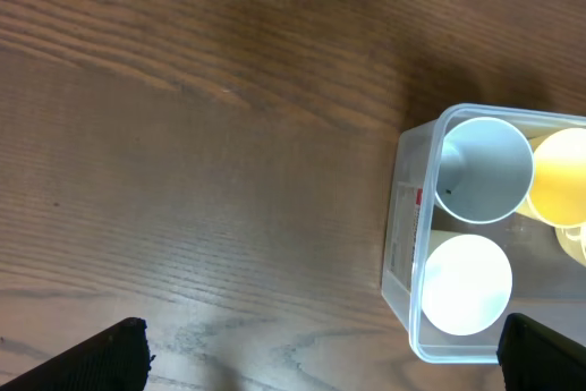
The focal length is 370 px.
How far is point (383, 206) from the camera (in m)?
0.349
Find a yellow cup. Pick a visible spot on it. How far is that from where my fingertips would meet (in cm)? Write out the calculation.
Where the fingertips would meet: pixel (313, 334), depth ≈ 9.5 cm
Yellow cup: pixel (575, 159), depth ≈ 29.5 cm
Forward = object depth − fingertip depth = 29.5 − 9.5 = 20.0 cm
Right of the fingertips ≈ 20.9 cm
Down from the fingertips ≈ -7.0 cm
Distance = √(forward² + right² + down²) = √(20.0² + 20.9² + (-7.0)²) = 29.8 cm
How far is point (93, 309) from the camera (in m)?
0.313
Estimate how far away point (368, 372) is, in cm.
36.6
